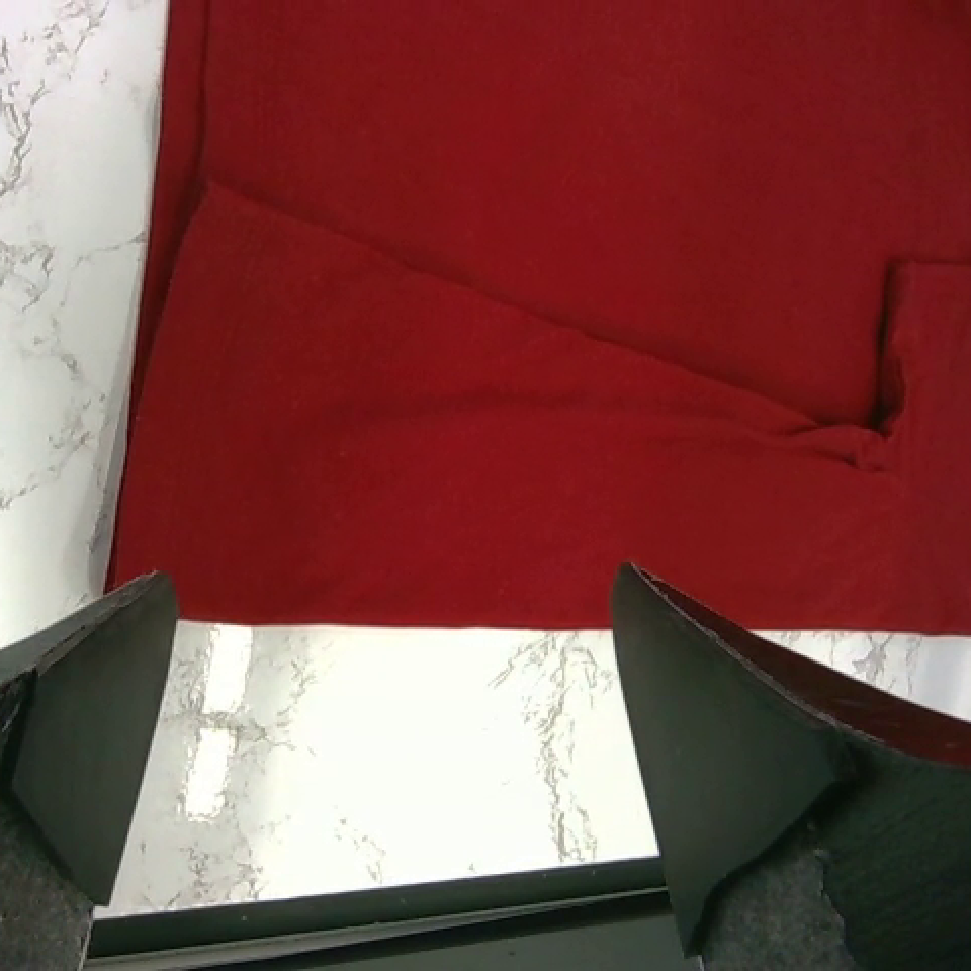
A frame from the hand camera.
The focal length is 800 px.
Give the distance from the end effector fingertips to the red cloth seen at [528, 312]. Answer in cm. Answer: About 20.8 cm straight-line.
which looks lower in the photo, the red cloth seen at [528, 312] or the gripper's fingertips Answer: The gripper's fingertips are lower in the photo.
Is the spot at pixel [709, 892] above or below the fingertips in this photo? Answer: In the photo, the spot at pixel [709, 892] is below the fingertips.
